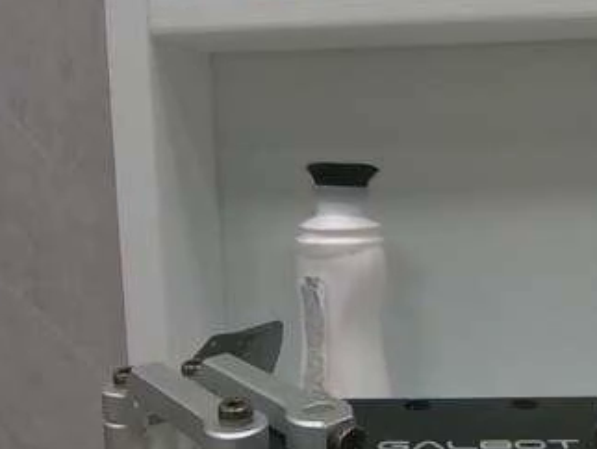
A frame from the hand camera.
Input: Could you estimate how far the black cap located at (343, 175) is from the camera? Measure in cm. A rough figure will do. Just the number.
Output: 33
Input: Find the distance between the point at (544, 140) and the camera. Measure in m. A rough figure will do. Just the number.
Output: 0.38
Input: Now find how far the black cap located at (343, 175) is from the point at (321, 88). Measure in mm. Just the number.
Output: 87
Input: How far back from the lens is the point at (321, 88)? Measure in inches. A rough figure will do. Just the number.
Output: 16
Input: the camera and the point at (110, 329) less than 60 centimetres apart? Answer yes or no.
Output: yes
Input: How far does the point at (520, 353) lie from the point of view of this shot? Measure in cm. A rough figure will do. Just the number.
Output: 40
